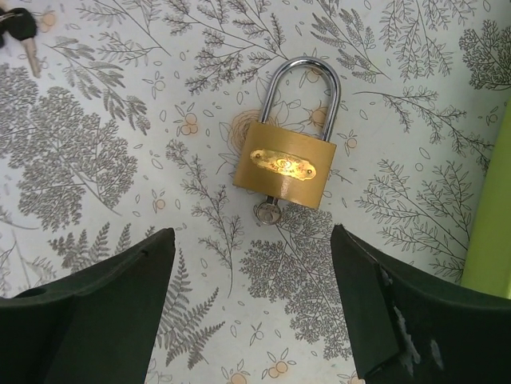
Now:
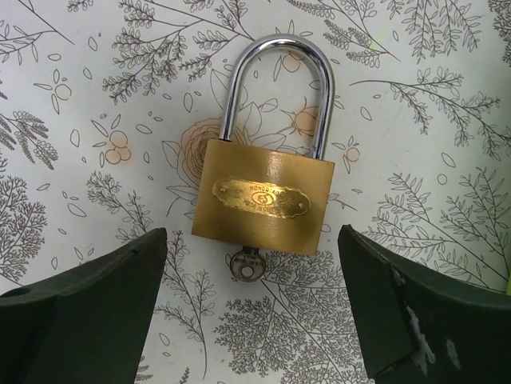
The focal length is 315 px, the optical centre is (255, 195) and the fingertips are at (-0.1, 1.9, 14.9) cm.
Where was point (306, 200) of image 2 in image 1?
[314, 169]
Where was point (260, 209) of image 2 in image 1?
[281, 170]
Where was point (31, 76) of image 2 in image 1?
[141, 74]
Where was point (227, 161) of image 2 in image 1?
[261, 136]
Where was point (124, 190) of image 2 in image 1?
[190, 153]
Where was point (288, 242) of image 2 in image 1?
[299, 197]
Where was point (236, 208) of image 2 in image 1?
[265, 168]
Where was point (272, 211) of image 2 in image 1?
[289, 173]
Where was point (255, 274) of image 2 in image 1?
[274, 219]
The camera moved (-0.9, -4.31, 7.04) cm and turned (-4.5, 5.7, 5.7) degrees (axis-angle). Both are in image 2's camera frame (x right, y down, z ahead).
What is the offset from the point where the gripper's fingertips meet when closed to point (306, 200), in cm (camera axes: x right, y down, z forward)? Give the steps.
Match in image 1: (314, 169)
Lens distortion: small
Without the rotation = (314, 169) rotated by (4.5, -5.7, -5.7) degrees = (278, 140)
Disparity in y = 140 - 200 = -60 px
Pixels from centre = 140 - 195 = -55 px
Depth = (focal length * move down - pixels from centre * move ahead) / disparity = (315 * (-4.31) - (-55) * 7.04) / (-60) = (-1357.65 - (-387.2)) / (-60) = -970.45 / (-60) = 16.2 cm
Right of the camera = (x - centre x) * depth / focal length = (306 - 255) * 16.2 / 315 = 2.6 cm
Down from the camera = (y - centre y) * depth / focal length = (200 - 195) * 16.2 / 315 = 0.3 cm
From the fingertips = (right, down, depth) - fingertips = (2.6, 0.3, 16.2) - (-0.1, 1.9, 14.9) = (2.7, -1.6, 1.3) cm
Would closing now pinch that exact spot? no
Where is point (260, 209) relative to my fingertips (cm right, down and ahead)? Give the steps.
Match in image 1: (281, 170)
Lens distortion: small
Without the rotation = (281, 170) rotated by (4.5, -5.7, -5.7) degrees = (246, 144)
Disparity in y = 144 - 209 = -65 px
Pixels from centre = 144 - 195 = -51 px
Depth = (focal length * move down - pixels from centre * move ahead) / disparity = (315 * (-4.31) - (-51) * 7.04) / (-65) = (-1357.65 - (-359.04)) / (-65) = -998.61 / (-65) = 15.4 cm
Right of the camera = (x - centre x) * depth / focal length = (260 - 255) * 15.4 / 315 = 0.2 cm
Down from the camera = (y - centre y) * depth / focal length = (209 - 195) * 15.4 / 315 = 0.7 cm
From the fingertips = (right, down, depth) - fingertips = (0.2, 0.7, 15.4) - (-0.1, 1.9, 14.9) = (0.3, -1.2, 0.5) cm
Would closing now pinch that exact spot? maybe
